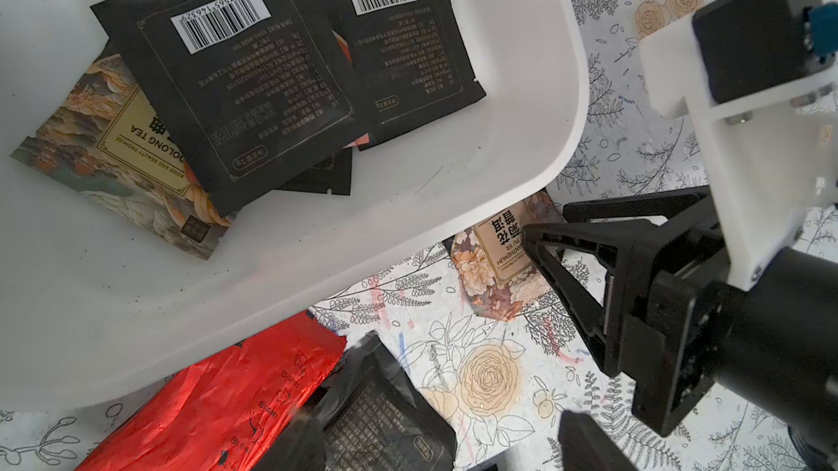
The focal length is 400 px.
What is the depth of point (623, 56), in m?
0.27
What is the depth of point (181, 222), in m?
0.17
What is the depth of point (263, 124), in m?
0.17
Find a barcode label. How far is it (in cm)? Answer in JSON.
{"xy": [222, 19], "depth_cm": 16.3}
